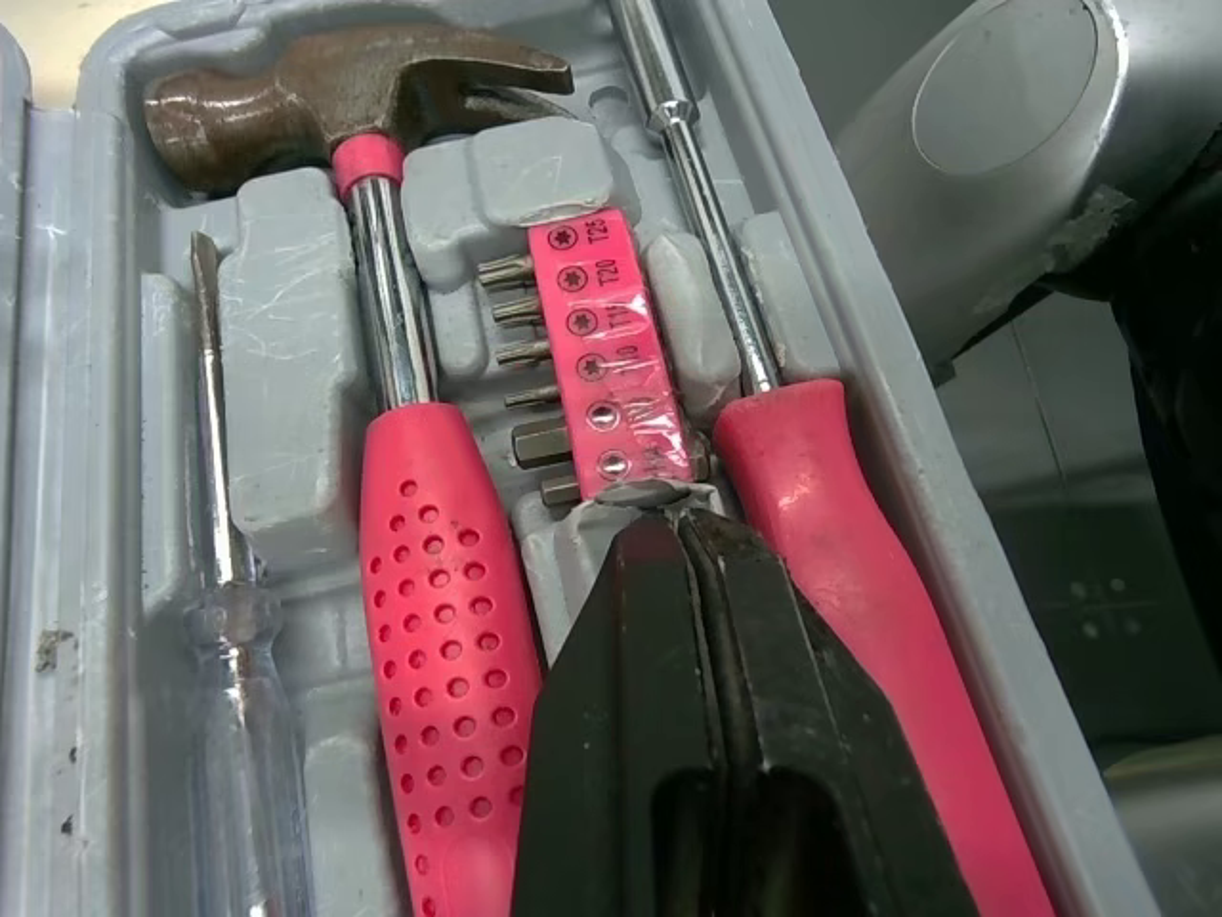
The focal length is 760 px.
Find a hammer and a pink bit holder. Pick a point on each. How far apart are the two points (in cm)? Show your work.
Hammer: at (363, 115), depth ≈ 11.7 cm
Pink bit holder: at (592, 354), depth ≈ 10.3 cm
Offset across the image ≈ 5.4 cm
Depth offset = 11.7 - 10.3 = 1.4 cm
Total distance = sqrt(offset across the image^2 + depth offset^2) = sqrt(5.4^2 + 1.4^2) = 5.6 cm
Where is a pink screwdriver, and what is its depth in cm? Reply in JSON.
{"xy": [860, 554], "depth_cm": 9.1}
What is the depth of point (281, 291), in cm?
11.2
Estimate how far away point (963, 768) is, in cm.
8.1
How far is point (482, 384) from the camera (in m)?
0.115
